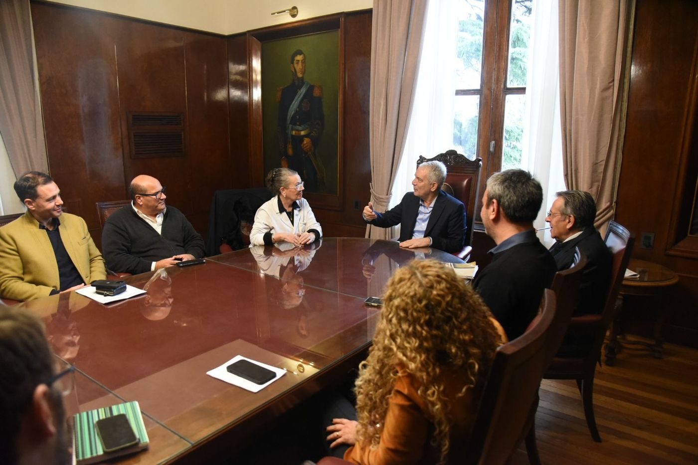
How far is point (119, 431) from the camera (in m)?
1.028
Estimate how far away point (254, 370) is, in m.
1.330
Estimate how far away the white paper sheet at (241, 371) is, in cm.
131.2
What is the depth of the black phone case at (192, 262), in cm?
246.9
